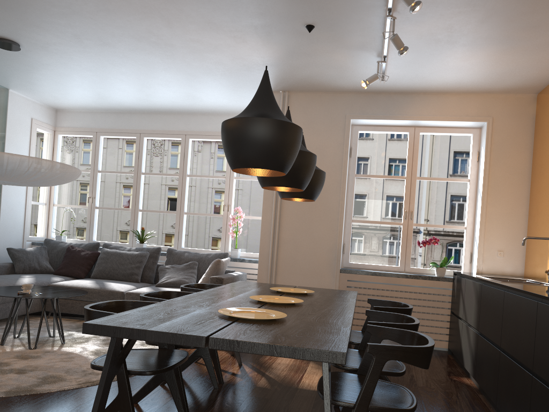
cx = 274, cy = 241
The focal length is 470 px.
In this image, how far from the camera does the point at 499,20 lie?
3.45 m

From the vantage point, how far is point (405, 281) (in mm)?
5162

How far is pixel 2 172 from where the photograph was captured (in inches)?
161

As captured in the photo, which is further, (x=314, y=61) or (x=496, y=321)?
(x=314, y=61)

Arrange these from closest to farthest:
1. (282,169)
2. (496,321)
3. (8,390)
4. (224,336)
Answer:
(224,336) < (282,169) < (8,390) < (496,321)

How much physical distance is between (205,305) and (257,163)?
914mm

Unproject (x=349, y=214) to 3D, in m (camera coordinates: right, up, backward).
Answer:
(0.88, 0.32, -5.52)

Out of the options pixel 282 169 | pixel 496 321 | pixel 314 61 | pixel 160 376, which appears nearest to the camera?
pixel 282 169

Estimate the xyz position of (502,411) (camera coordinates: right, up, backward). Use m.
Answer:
(1.46, -1.09, -3.04)

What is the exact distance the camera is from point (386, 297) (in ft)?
17.1

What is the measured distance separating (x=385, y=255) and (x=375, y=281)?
5053 centimetres

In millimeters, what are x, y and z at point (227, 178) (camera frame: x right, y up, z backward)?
(-648, 874, -6547)

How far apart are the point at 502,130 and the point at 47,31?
4.55 metres

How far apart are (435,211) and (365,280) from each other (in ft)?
159

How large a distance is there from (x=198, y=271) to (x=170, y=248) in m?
1.03

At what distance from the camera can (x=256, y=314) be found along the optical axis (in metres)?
2.49

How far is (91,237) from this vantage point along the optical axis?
22.7 ft

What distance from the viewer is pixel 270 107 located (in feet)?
7.57

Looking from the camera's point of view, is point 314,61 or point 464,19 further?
point 314,61

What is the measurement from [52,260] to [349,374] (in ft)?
16.5

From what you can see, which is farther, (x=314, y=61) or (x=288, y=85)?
(x=288, y=85)

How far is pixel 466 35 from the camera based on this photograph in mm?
3724

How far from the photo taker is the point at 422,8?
3362 millimetres
